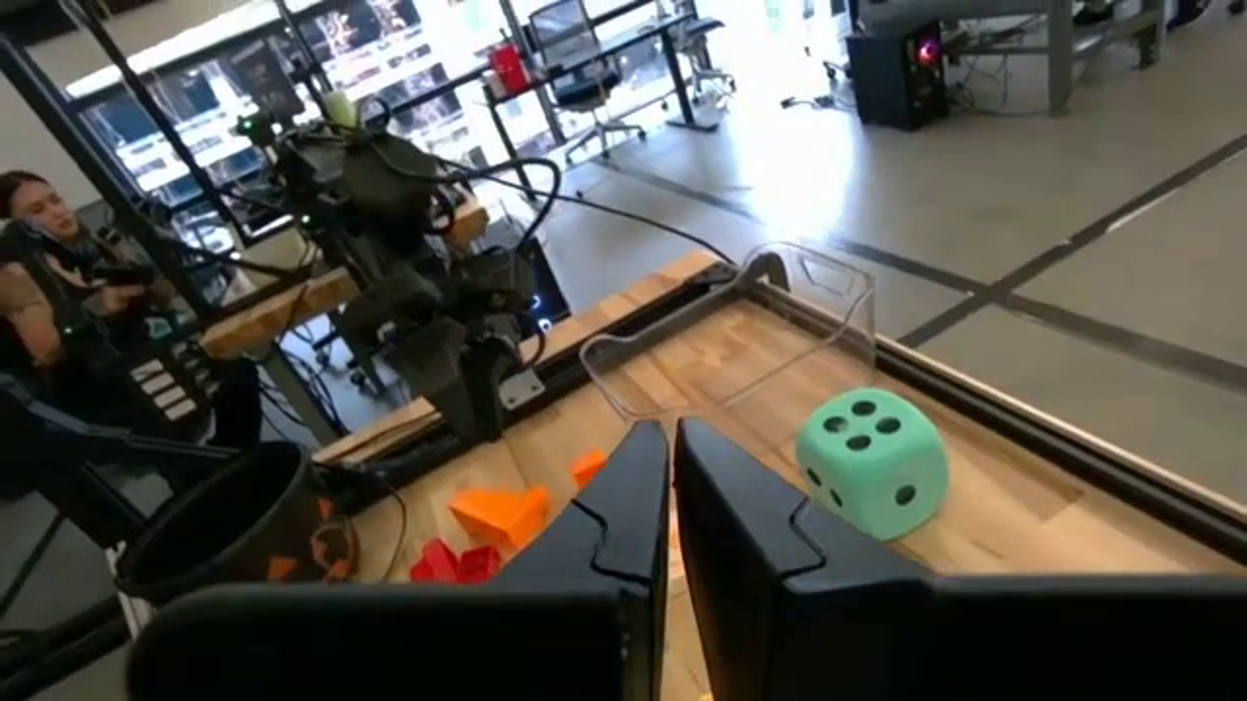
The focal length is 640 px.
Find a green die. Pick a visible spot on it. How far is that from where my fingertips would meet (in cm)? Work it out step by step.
Where the fingertips would meet: pixel (681, 454), depth ≈ 10.9 cm
Green die: pixel (871, 458), depth ≈ 42.9 cm
Ahead = object depth − fingertip depth = 42.9 − 10.9 = 32.0 cm
Right of the fingertips ≈ 16.0 cm
Down from the fingertips ≈ 5.8 cm
Total distance = √(ahead² + right² + down²) = √(32.0² + 16.0² + 5.8²) = 36.2 cm
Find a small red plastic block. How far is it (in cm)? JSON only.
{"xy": [482, 555], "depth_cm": 56.3}
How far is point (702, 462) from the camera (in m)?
0.087
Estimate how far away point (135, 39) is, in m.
3.621
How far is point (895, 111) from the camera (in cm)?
338.5
